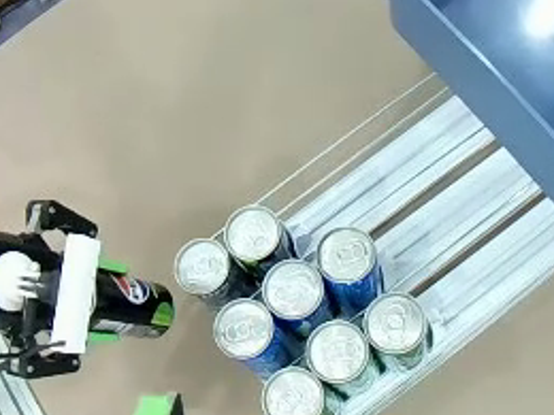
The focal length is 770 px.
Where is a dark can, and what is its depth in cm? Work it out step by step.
Position in the image: (292, 284)
Edge pixels: (273, 267), (319, 323)
Apparent size = √((319 - 273)² + (323 - 267)²) = 72 px
Actual size ≈ 6.1 cm
Distance from the camera = focal length · actual size / apparent size = 770 · 6.1 / 72 = 65.2 cm
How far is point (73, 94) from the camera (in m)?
0.891
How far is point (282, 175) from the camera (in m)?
0.830
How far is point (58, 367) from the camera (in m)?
0.560
